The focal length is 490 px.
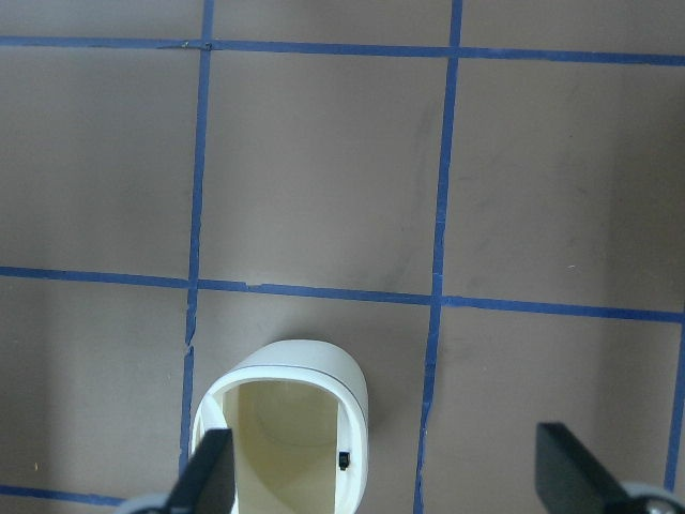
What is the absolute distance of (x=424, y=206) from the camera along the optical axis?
478mm

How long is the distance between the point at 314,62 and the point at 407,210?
169mm

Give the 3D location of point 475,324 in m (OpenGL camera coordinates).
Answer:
(0.123, -0.069, -0.480)

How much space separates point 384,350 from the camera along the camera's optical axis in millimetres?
489

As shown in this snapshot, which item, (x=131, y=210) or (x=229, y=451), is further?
(x=131, y=210)

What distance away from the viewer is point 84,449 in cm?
52.1

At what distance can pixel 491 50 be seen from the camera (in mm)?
465

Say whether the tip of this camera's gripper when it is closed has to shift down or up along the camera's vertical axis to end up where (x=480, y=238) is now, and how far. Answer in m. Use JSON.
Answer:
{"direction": "up", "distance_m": 0.075}

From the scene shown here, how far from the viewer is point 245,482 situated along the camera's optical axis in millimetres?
434

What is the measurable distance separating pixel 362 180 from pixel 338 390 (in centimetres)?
21.2

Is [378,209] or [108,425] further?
[108,425]

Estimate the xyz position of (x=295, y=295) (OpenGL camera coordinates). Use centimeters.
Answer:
(-5.3, -4.1, -49.3)

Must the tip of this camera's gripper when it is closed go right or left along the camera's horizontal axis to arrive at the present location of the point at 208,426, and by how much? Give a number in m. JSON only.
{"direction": "left", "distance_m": 0.113}

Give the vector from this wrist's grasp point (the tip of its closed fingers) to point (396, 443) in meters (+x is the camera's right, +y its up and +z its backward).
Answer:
(0.037, -0.129, -0.333)

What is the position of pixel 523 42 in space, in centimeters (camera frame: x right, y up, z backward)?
(16.4, 19.8, -46.2)

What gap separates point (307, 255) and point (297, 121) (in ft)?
0.431

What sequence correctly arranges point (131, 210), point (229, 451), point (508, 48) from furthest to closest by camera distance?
point (131, 210)
point (508, 48)
point (229, 451)

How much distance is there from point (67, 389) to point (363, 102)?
42.5 cm

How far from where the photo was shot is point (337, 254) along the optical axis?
0.488m

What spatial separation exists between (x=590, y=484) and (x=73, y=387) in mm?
539

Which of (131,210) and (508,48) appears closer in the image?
(508,48)

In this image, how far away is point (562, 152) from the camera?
46.5 centimetres

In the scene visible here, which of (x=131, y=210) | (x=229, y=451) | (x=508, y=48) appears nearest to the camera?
(x=229, y=451)

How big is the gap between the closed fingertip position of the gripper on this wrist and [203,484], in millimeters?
64

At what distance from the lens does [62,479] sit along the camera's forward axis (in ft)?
1.724

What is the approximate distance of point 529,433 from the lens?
0.481 metres

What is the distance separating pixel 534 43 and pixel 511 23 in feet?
0.096
